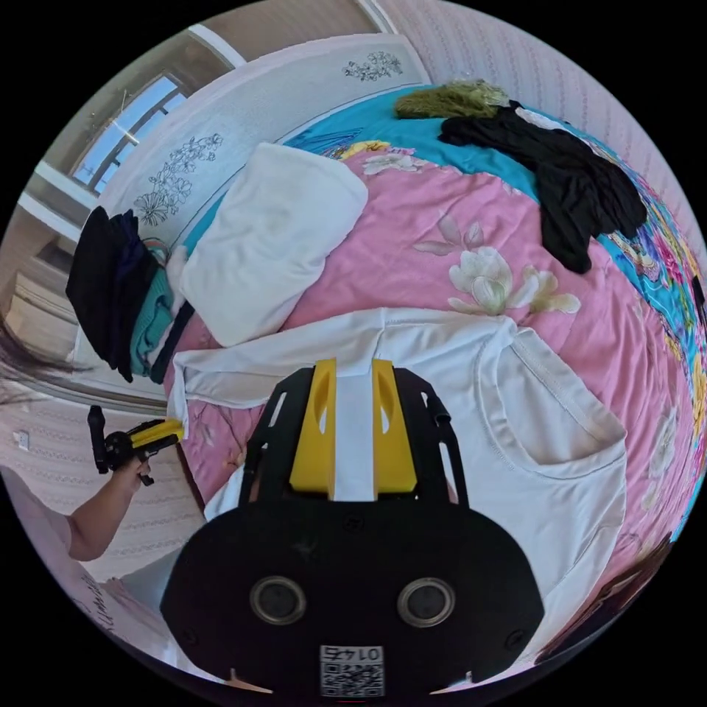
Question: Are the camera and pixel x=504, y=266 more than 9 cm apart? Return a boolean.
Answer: True

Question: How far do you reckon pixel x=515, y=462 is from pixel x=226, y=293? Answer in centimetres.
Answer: Just about 40.8 cm.

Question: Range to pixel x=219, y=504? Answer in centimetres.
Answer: 27.0 cm, roughly.

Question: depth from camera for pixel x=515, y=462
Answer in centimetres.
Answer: The depth is 16.9 cm.

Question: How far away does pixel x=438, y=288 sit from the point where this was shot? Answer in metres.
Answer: About 0.233 m from the camera.

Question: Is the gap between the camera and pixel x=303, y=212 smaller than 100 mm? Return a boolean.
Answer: False

